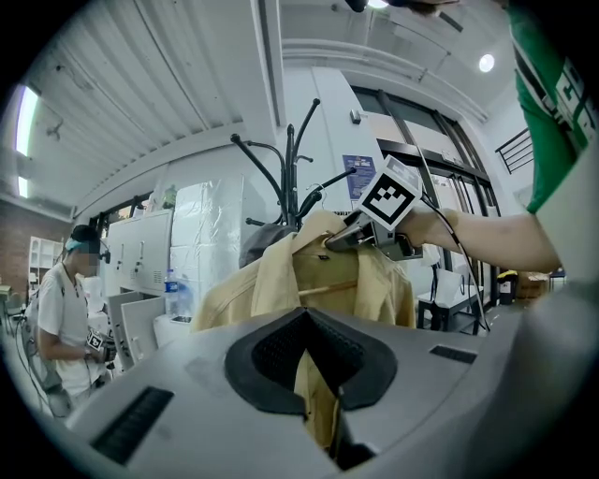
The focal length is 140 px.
Does the spot at (181, 309) or the jacket at pixel (323, 276) sit farther from the camera?
Answer: The spot at (181, 309) is farther.
Work out how far the spot at (248, 167) is from the camera's viewpoint.
Answer: Its depth is about 1126 millimetres.
Give me the depth of the spot at (352, 242).
Answer: I'd estimate 244 millimetres.
For this photo, is the spot at (374, 137) or the spot at (296, 262) closer to the camera?
Answer: The spot at (296, 262), I think.
